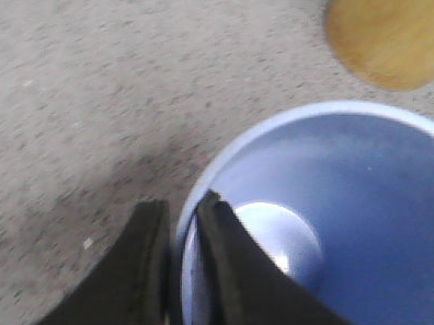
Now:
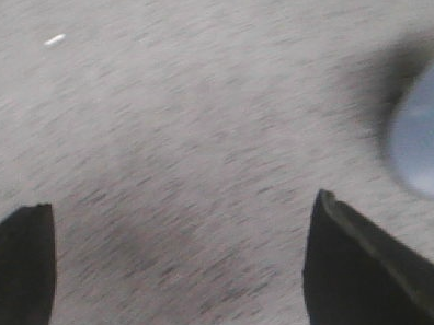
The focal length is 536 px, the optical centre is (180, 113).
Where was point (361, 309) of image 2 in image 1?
on the gripper
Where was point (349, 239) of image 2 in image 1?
on the gripper
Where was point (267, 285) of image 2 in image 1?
out of view
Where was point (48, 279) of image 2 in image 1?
on the gripper
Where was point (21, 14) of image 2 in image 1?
out of view
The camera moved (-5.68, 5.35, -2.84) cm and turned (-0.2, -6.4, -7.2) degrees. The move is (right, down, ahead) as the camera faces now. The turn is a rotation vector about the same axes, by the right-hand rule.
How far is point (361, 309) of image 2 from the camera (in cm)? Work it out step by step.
Same point in image 1: it moves with the camera, so can't triangulate
Estimated depth ≈ 9.0 cm
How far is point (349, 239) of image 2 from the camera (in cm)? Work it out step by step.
Same point in image 1: it moves with the camera, so can't triangulate
Estimated depth ≈ 9.5 cm
